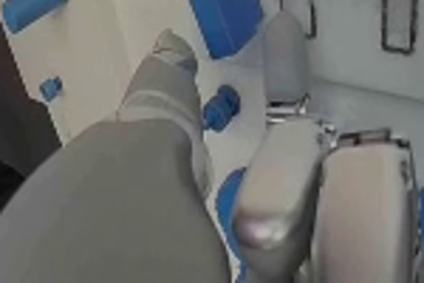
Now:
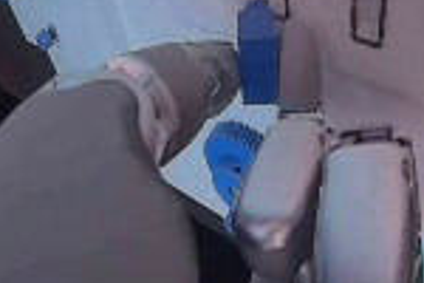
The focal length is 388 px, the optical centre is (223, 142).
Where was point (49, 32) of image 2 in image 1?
[54, 83]
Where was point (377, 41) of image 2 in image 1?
[408, 47]
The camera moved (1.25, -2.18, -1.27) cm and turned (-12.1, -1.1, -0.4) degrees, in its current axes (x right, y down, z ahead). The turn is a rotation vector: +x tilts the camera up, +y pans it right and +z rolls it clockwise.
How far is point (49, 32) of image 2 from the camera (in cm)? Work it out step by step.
Same point in image 1: (54, 83)
Lens distortion: too large to triangulate
Depth by eye: about 25.4 cm
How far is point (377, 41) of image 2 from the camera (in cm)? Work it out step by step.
Same point in image 1: (408, 47)
Lens distortion: too large to triangulate
Depth by eye: about 12.4 cm
